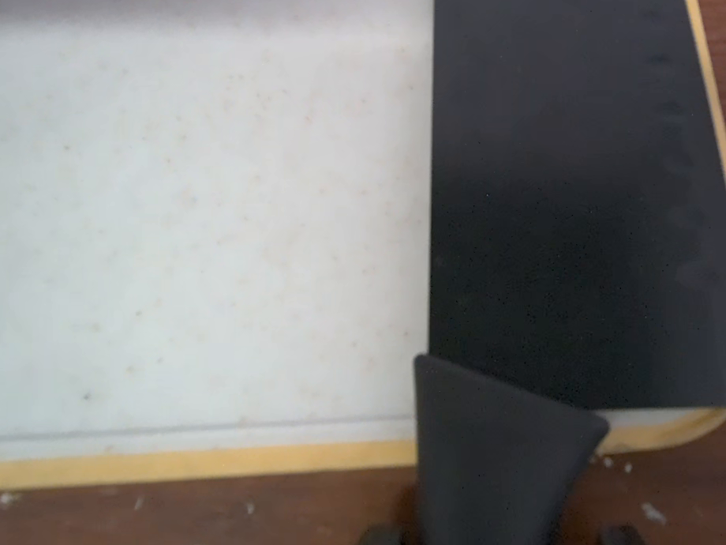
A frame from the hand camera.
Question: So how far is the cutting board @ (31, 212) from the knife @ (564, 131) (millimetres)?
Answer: 123 millimetres.

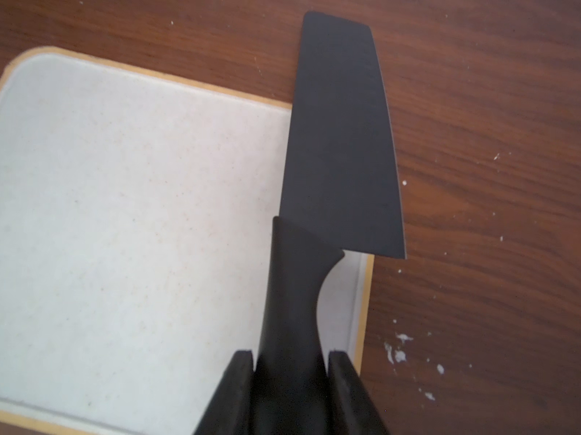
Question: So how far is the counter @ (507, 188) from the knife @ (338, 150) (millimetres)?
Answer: 127 millimetres.

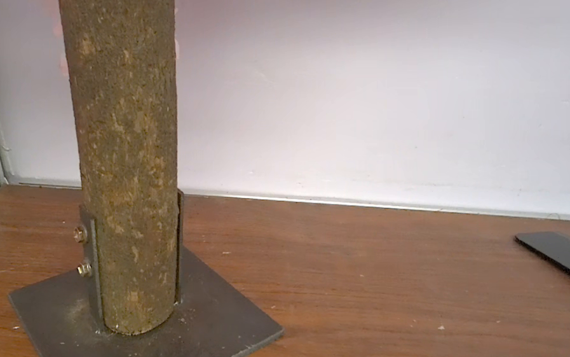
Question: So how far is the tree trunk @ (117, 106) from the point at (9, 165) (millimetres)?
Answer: 342 millimetres.

